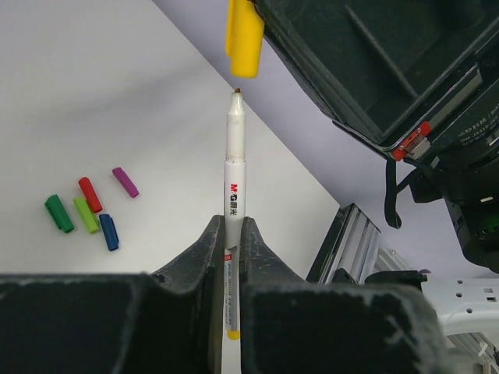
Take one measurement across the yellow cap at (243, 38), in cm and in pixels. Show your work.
True span ≈ 1.4 cm
Opposite edges: (226, 37), (262, 40)
Apparent span = √((262 - 226)² + (40 - 37)²) = 36 px
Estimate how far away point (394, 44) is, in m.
0.120
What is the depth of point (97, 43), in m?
0.472
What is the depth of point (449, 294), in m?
0.347
